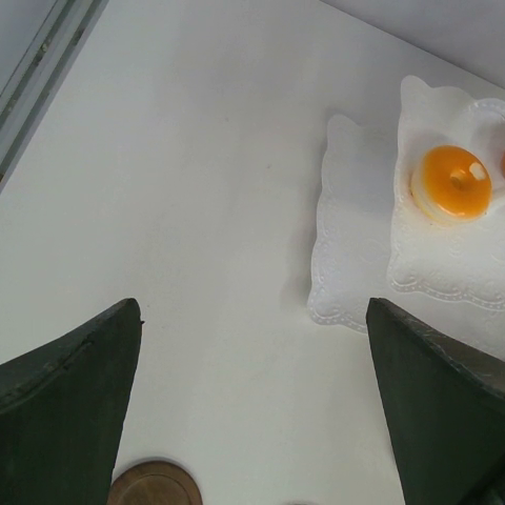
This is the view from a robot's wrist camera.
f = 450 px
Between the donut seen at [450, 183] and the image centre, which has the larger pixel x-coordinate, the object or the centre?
the object
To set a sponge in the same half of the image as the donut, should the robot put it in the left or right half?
right
